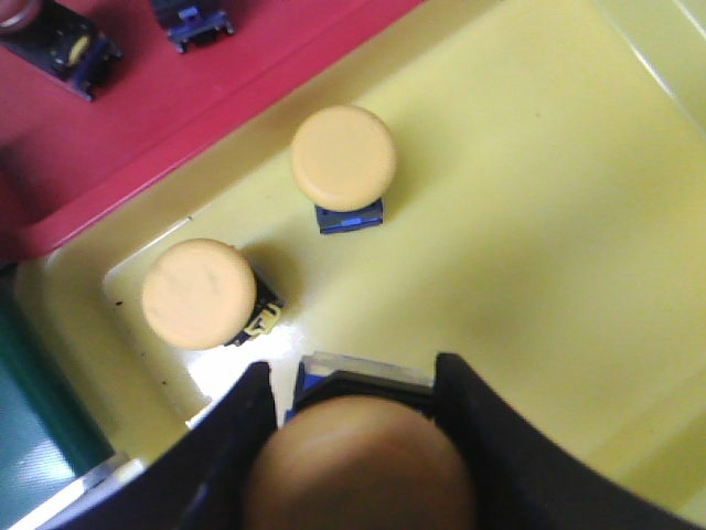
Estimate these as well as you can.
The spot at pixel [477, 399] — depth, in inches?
The spot at pixel [477, 399] sits about 3.6 in away.
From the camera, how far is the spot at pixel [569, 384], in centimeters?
Somewhere near 25.5 cm.
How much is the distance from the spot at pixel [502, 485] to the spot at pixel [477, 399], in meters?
That's roughly 0.021 m.
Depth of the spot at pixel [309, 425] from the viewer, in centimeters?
About 8.7 cm.
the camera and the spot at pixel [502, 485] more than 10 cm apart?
no
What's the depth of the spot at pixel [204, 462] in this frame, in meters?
I'd estimate 0.076 m.
